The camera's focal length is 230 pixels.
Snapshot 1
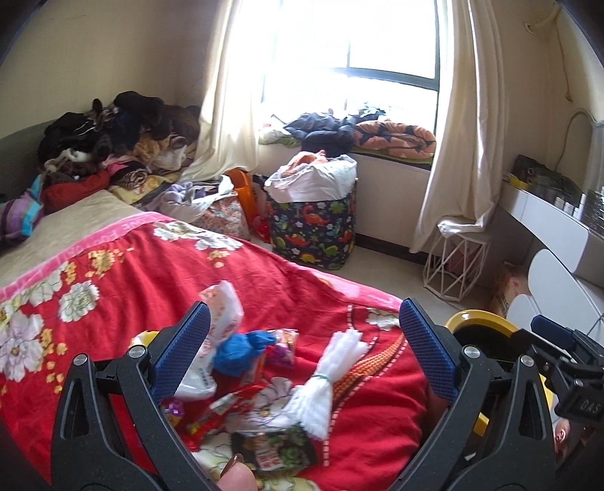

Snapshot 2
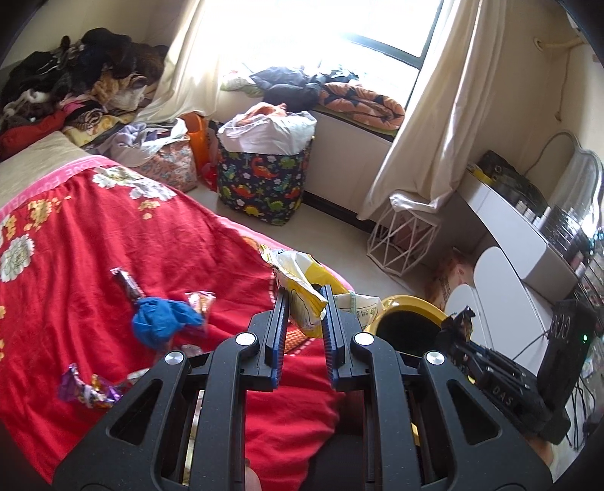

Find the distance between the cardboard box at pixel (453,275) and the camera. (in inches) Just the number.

40.3

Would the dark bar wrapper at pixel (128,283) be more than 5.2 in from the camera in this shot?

yes

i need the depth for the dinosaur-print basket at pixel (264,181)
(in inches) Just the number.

45.1

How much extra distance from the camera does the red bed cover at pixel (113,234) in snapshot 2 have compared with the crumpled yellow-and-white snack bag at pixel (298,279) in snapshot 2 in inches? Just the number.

6.9

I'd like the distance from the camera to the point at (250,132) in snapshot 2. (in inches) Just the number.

39.0

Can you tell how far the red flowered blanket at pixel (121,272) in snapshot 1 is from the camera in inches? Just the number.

14.4

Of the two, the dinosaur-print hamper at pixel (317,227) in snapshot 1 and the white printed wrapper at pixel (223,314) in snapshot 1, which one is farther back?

dinosaur-print hamper

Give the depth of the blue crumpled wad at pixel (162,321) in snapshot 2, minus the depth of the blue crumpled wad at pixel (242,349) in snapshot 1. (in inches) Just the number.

-1.2

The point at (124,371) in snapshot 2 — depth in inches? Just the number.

6.3

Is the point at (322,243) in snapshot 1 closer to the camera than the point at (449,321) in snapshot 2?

no

